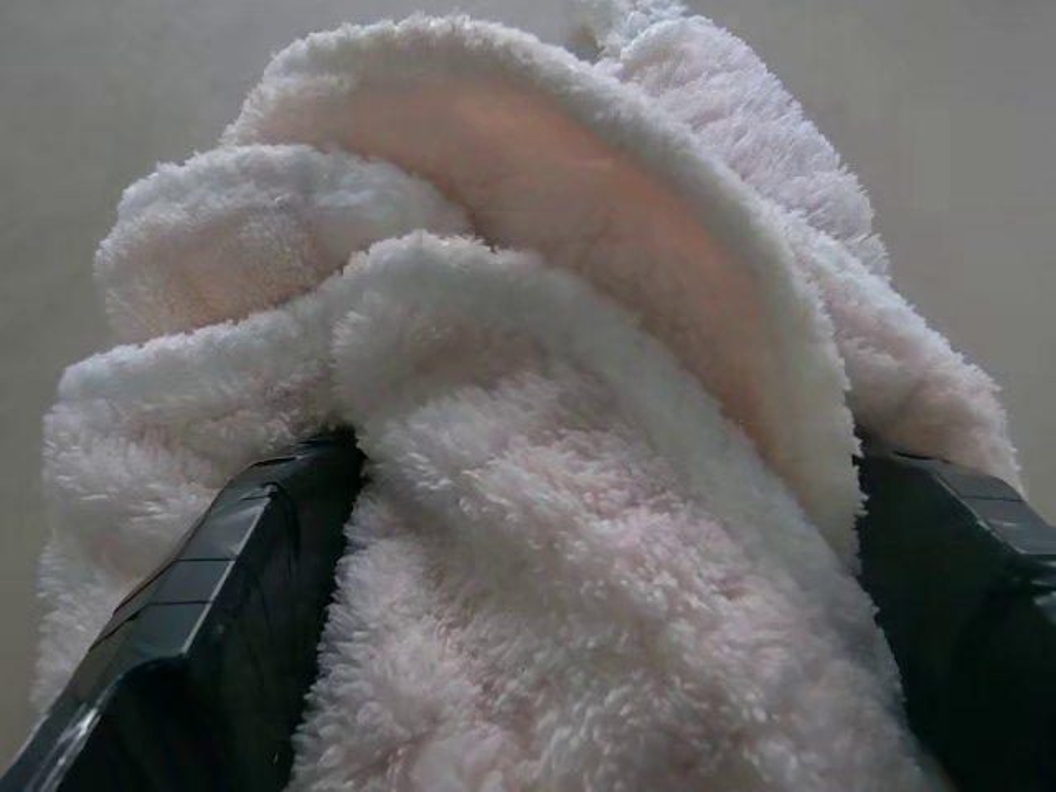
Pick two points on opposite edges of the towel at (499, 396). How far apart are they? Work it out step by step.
Real size ≈ 12.2 cm
Edges: (56, 396), (997, 396)
Apparent size = 997 - 56 = 941 px
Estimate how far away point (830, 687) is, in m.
0.063
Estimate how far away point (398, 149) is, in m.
0.090
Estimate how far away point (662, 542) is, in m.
0.065
